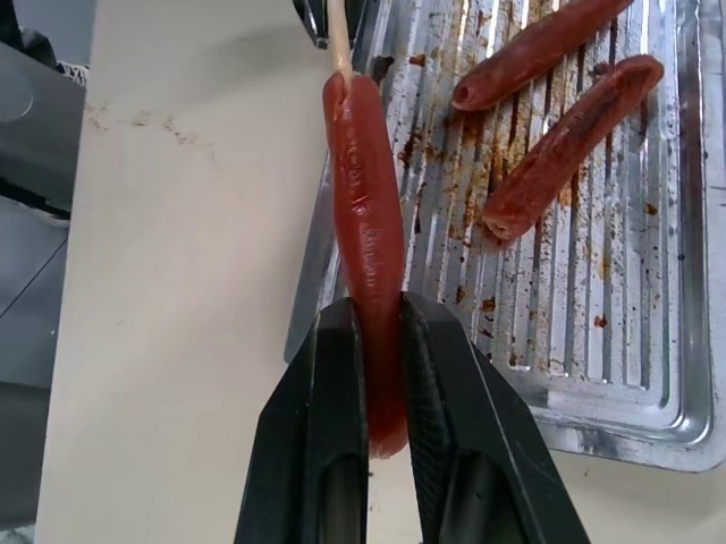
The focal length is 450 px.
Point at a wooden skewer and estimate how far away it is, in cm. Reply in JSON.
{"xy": [338, 42], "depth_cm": 10.8}
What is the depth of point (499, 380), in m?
0.07
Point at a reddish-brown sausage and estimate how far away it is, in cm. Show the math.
Position in the image: (369, 223)
Endpoints: (352, 80), (394, 453)
Span in pixels = sqrt((394 - 352)^2 + (453 - 80)^2) = 375 px
True span ≈ 8.2 cm
Depth = focal length * true span / span in pixels = 450 * 8.2 / 375 = 9.8 cm
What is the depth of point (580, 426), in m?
0.14
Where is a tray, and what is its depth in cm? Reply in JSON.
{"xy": [591, 312], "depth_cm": 15.8}
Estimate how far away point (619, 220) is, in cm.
16.5
